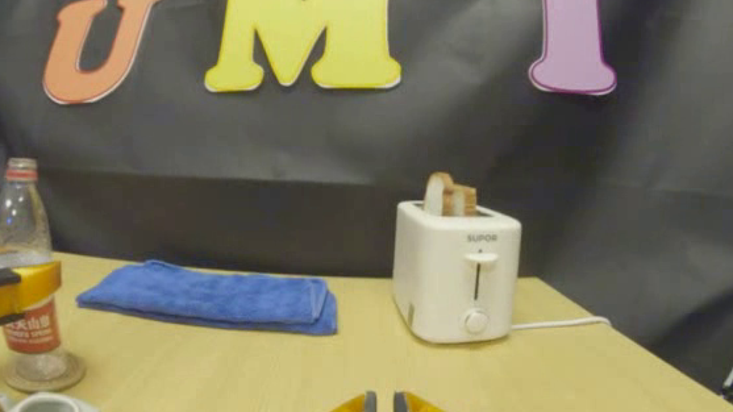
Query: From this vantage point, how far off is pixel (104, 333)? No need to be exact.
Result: That's 45 centimetres.
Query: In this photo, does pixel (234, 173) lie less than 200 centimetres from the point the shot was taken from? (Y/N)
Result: Y
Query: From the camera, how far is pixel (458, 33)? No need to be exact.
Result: The camera is 69 centimetres from pixel (458, 33).
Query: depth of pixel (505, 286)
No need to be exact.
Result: The camera is 48 centimetres from pixel (505, 286).
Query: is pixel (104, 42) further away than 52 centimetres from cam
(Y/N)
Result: Y
